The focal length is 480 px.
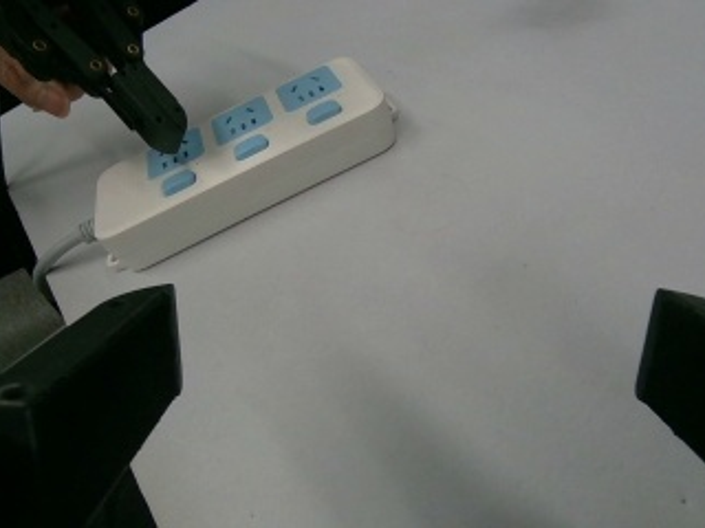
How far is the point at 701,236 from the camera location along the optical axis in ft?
0.570

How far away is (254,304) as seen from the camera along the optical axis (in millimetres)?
223

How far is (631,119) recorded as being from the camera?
22.1 centimetres

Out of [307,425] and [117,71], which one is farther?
[117,71]

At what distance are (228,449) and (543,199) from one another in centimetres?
16.6

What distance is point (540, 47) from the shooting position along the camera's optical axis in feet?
0.915

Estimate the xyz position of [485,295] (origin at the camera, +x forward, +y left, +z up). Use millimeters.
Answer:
(187, -52, -13)

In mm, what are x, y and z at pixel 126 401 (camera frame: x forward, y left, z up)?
(78, 37, -22)

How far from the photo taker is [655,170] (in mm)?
198

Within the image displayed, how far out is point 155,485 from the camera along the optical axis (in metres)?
0.181

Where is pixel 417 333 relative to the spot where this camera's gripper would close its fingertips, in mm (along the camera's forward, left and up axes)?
(74, -15, -21)

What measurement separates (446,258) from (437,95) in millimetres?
124

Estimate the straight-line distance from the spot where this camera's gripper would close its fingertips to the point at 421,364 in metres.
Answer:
0.074

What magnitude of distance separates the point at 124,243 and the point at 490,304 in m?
0.182

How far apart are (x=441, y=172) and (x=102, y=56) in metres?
0.182

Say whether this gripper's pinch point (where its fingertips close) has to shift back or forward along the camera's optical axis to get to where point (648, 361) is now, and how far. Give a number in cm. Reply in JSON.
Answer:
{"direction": "back", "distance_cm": 2.9}

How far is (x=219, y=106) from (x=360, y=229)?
19.6cm

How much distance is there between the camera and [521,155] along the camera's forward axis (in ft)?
0.750

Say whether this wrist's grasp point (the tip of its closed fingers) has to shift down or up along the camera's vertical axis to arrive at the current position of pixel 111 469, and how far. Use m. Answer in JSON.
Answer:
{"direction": "down", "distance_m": 0.025}

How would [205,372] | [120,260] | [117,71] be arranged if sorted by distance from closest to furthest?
[205,372], [117,71], [120,260]

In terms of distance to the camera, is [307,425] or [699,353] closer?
[699,353]

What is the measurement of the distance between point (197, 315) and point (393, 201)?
11.0 cm

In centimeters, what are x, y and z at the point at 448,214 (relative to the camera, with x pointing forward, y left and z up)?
(22.0, -4.4, 2.3)

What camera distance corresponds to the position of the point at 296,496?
0.162 m

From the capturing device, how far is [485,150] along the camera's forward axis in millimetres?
239

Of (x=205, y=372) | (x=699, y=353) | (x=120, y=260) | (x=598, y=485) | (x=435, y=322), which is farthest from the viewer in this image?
(x=120, y=260)

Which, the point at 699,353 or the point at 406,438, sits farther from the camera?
the point at 406,438
